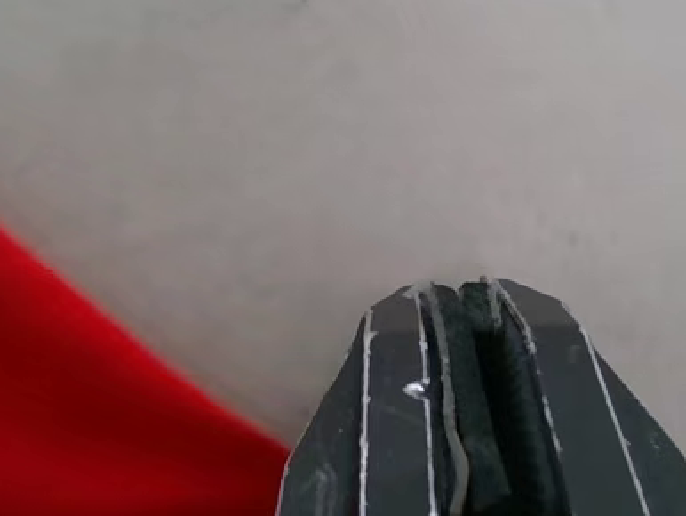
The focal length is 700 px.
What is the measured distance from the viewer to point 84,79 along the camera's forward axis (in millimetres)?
106

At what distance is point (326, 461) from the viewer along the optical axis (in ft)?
0.21

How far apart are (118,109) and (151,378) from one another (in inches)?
1.64

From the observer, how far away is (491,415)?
0.232ft

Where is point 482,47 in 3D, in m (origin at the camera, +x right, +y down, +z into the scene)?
(0.023, -0.035, 0.114)

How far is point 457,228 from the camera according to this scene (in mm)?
106

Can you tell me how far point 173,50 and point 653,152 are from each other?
8.0 centimetres

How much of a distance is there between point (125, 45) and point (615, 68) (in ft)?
0.27

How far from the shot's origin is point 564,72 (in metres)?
0.11

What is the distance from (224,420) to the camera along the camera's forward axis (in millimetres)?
90

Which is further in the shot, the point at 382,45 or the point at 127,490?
the point at 382,45

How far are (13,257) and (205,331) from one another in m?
0.03

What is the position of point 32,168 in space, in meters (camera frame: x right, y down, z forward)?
(-0.044, -0.013, 0.102)

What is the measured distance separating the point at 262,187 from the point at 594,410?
59 millimetres

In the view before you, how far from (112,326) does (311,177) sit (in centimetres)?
3.5

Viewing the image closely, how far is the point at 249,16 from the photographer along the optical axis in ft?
0.37

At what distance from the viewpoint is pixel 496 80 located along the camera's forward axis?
11.2 centimetres

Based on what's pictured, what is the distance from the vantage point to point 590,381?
66 mm

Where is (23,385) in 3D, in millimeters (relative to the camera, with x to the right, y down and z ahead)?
(-41, 16, 93)
